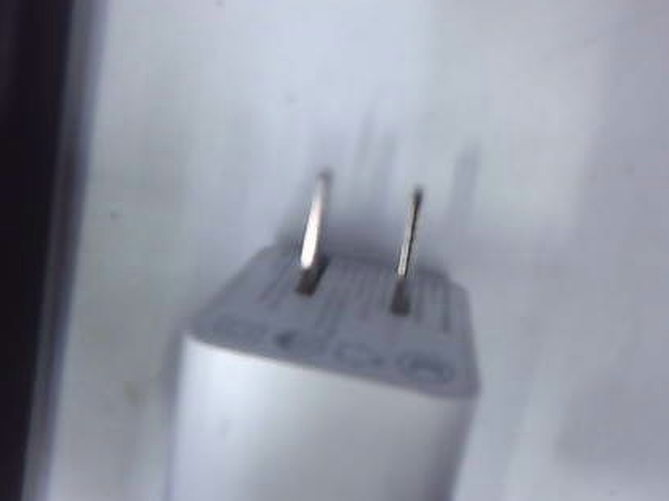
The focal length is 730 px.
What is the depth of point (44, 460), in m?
0.129
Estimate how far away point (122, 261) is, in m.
0.118
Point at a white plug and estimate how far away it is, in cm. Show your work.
Location: (330, 378)
Opposite edges: (176, 406), (462, 440)
Size in the image = sqrt((462 - 176)^2 + (440 - 406)^2) = 288 px
Physical size: about 3.1 cm
Distance from the camera = focal length * physical size / size in the image = 730 * 3.1 / 288 = 7.9 cm
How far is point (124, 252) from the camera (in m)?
0.117
